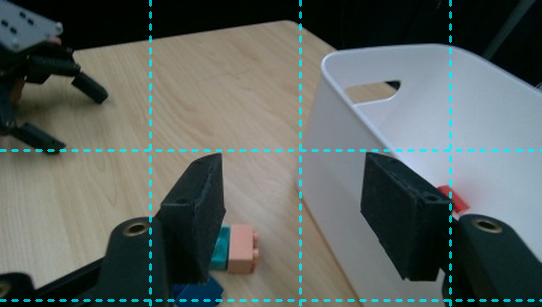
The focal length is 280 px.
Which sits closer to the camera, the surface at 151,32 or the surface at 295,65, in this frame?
The surface at 295,65.

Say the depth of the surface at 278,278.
24.4 cm.

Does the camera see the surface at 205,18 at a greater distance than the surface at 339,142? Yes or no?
Yes.

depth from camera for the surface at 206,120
37.0 cm.

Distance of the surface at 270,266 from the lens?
25.0 cm.

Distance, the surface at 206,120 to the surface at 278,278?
21.9 cm.

